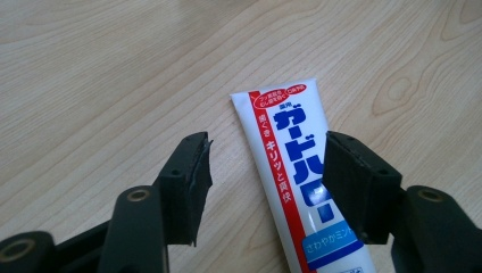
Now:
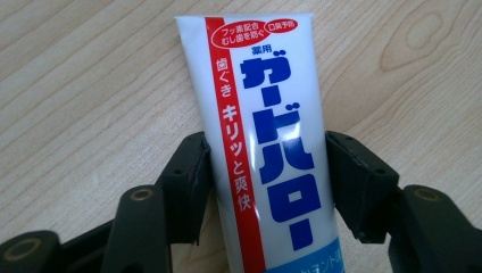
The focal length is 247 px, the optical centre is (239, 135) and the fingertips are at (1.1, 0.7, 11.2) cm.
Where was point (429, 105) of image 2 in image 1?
[411, 137]
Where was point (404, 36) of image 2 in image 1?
[386, 93]
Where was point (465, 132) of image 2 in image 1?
[441, 155]
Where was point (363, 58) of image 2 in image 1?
[360, 107]
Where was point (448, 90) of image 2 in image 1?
[423, 126]
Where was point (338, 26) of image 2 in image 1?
[340, 88]
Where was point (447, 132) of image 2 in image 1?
[428, 155]
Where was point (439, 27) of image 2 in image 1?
[409, 86]
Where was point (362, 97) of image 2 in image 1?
[362, 132]
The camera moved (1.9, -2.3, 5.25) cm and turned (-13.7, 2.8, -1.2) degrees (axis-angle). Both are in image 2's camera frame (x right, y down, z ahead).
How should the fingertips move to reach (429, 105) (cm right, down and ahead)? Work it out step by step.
Same point in image 1: (411, 137)
Lens distortion: small
With the camera's turn undone = (411, 137) rotated by (13.7, -2.8, 1.2) degrees = (398, 81)
Disparity in x = 398 − 429 = -31 px
Pixels from centre = 398 − 239 = 159 px
Depth = (focal length × move right − pixels from centre × move ahead) / disparity = (247 × 1.9 − 159 × 5.25) / (-31) = (469.3 − 834.75) / (-31) = -365.45 / (-31) = 11.8 cm
Right of the camera = (x − centre x) × depth / focal length = (429 − 239) × 11.8 / 247 = 9.1 cm
Down from the camera = (y − centre y) × depth / focal length = (105 − 135) × 11.8 / 247 = -1.4 cm
From the fingertips = (right, down, depth) − fingertips = (9.1, -1.4, 11.8) − (1.1, 0.7, 11.2) = (8.0, -2.1, 0.6) cm
Between the fingers? no
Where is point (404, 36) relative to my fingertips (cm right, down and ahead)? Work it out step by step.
Same point in image 1: (386, 93)
Lens distortion: small
With the camera's turn undone = (386, 93) rotated by (13.7, -2.8, 1.2) degrees = (381, 34)
Disparity in x = 381 − 404 = -23 px
Pixels from centre = 381 − 239 = 142 px
Depth = (focal length × move right − pixels from centre × move ahead) / disparity = (247 × 1.9 − 142 × 5.25) / (-23) = (469.3 − 745.5) / (-23) = -276.2 / (-23) = 12.0 cm
Right of the camera = (x − centre x) × depth / focal length = (404 − 239) × 12.0 / 247 = 8.0 cm
Down from the camera = (y − centre y) × depth / focal length = (36 − 135) × 12.0 / 247 = -4.8 cm
From the fingertips = (right, down, depth) − fingertips = (8.0, -4.8, 12.0) − (1.1, 0.7, 11.2) = (6.9, -5.5, 0.8) cm
Between the fingers? no
